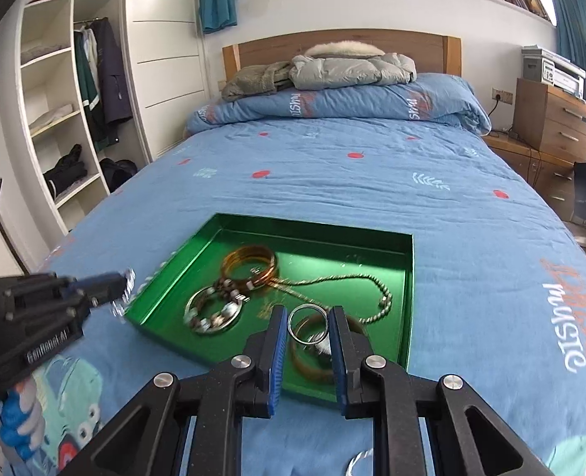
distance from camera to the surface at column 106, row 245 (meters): 0.45
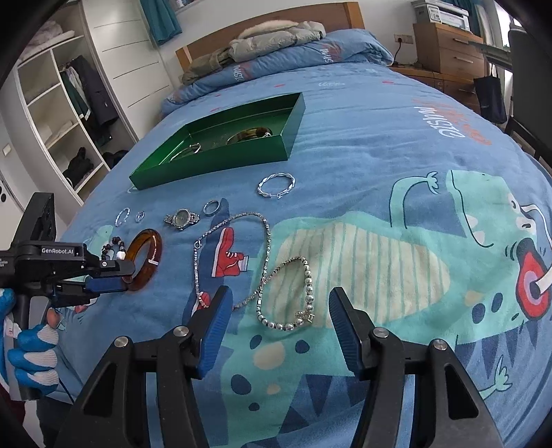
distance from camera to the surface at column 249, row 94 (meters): 0.64
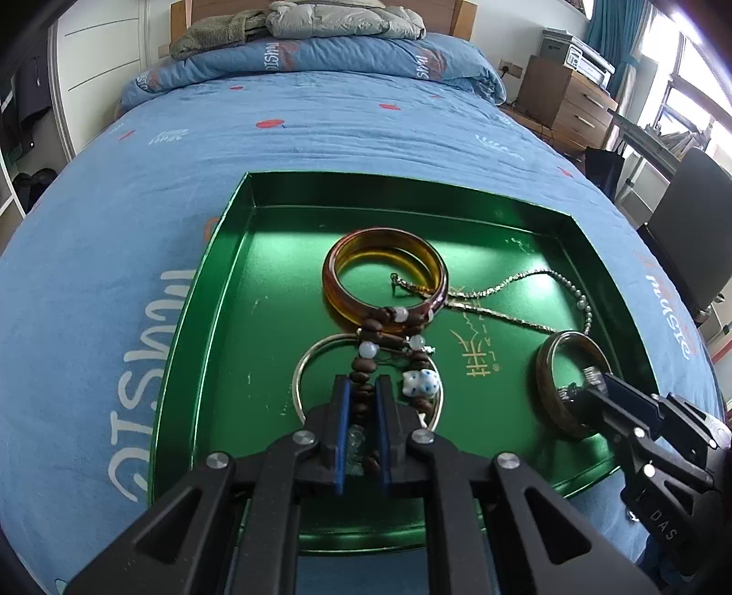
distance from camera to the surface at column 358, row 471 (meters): 0.10
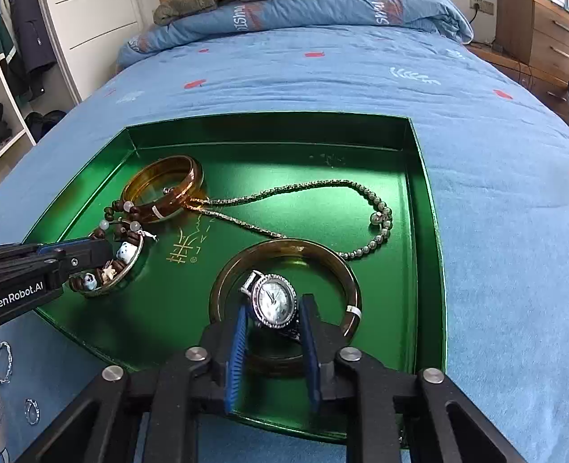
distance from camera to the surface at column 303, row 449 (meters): 0.09
